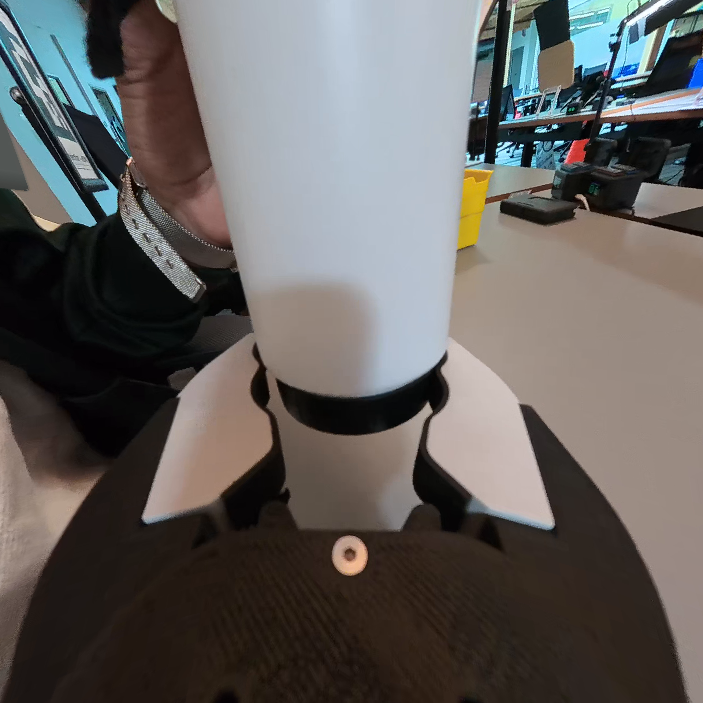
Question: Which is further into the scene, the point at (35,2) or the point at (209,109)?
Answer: The point at (35,2)

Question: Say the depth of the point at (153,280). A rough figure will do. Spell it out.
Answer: Twenty centimetres

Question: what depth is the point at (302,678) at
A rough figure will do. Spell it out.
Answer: Four centimetres

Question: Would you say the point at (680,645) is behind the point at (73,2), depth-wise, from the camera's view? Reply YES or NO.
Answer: NO

